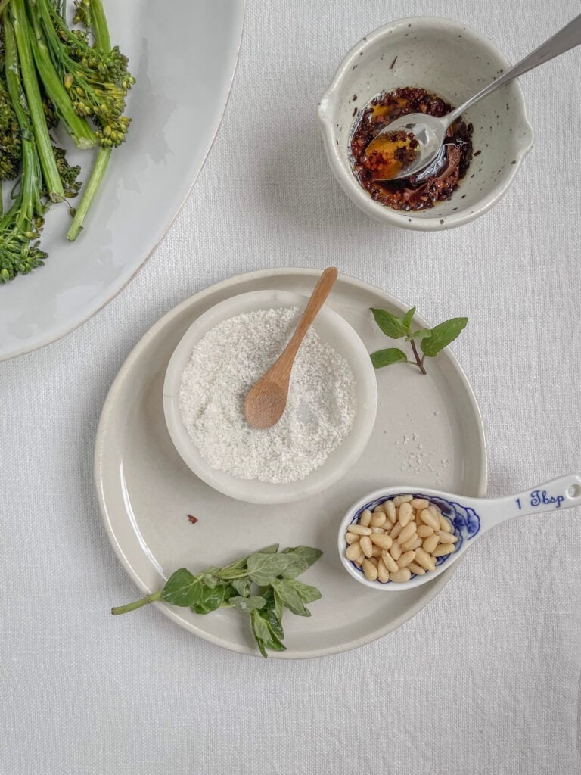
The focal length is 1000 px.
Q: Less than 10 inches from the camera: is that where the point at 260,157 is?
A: nope
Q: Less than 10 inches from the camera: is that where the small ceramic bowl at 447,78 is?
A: nope
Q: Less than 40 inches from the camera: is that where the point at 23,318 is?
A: yep
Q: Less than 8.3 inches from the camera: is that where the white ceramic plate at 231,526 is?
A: nope
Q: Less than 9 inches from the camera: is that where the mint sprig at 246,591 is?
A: nope
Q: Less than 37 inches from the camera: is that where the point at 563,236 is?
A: yep
